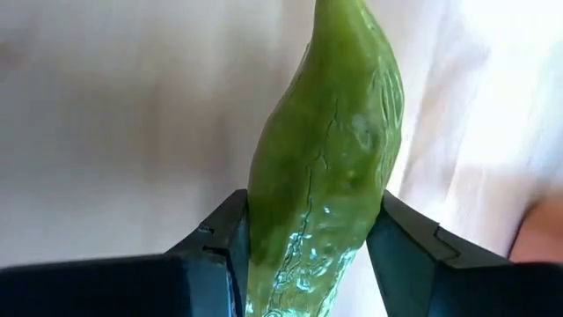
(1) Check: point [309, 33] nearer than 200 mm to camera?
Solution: yes
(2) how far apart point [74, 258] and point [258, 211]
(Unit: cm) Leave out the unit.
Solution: 8.1
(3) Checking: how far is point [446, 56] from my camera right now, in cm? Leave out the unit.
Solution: 16.3
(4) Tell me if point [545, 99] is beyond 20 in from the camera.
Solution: no
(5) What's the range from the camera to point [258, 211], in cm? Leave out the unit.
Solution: 8.7
